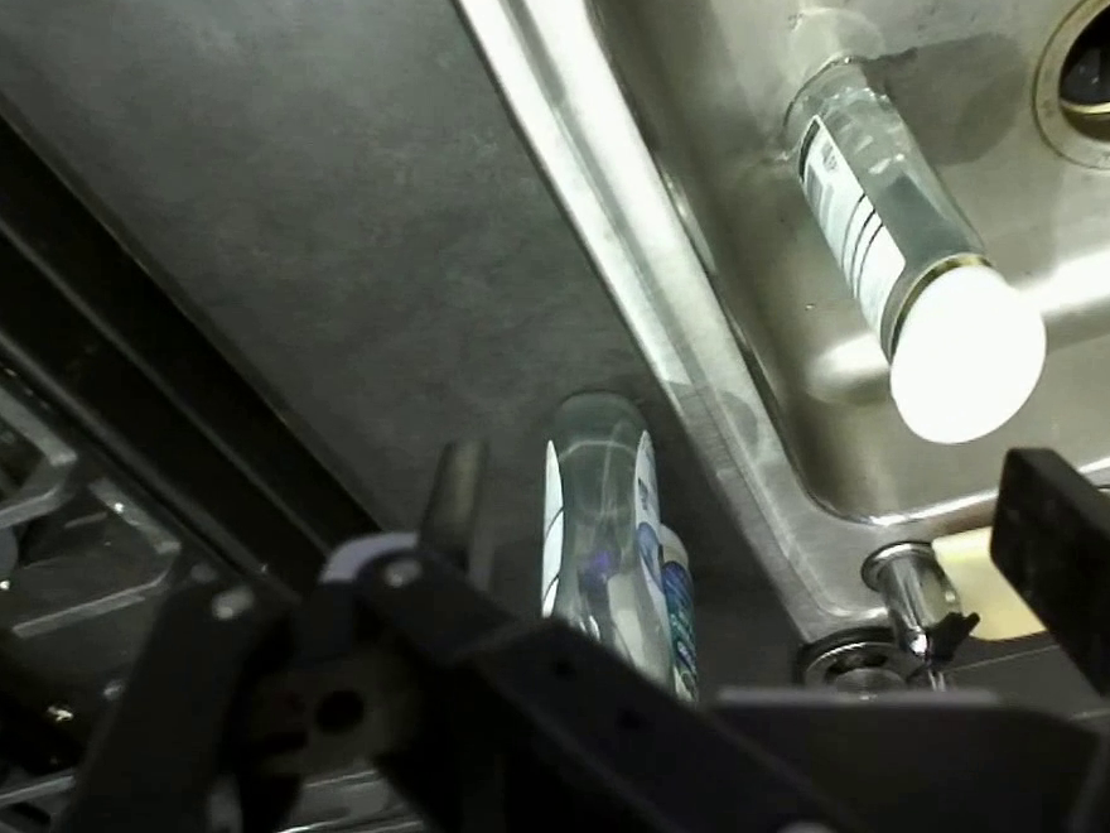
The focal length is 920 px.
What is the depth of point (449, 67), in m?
0.348
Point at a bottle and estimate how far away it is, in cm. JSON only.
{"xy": [959, 330], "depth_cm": 32.2}
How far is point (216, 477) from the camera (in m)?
0.408
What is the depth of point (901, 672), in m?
0.572
